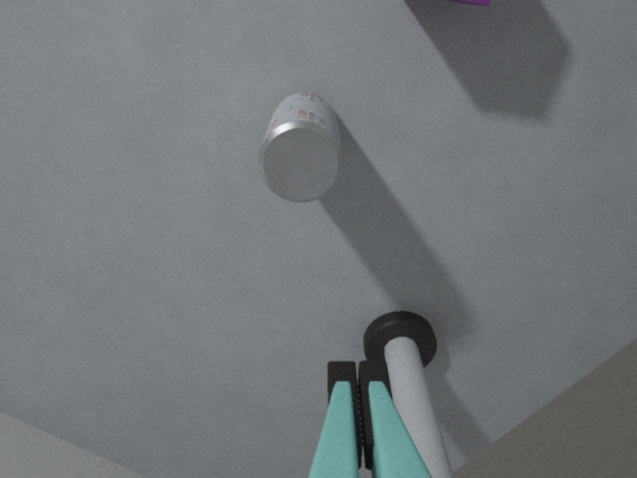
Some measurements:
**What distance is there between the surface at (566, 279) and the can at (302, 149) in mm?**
About 382 mm

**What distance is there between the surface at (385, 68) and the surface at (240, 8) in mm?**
About 143 mm

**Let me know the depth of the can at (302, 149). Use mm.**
About 358 mm

